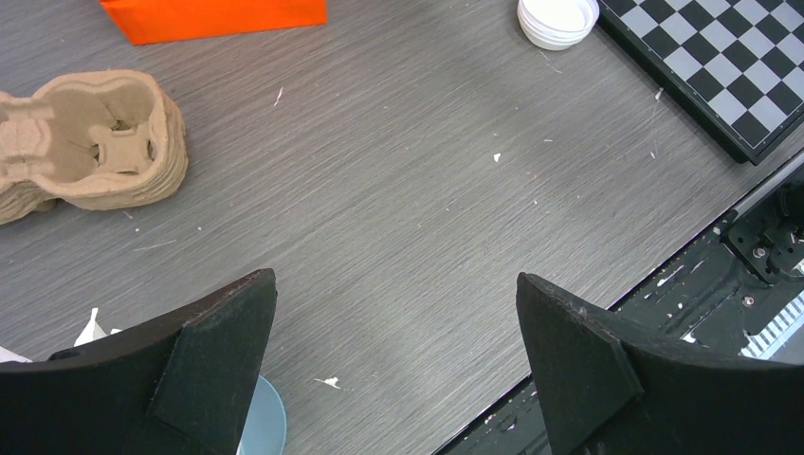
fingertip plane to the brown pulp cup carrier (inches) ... 7.7
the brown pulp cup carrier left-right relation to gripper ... left
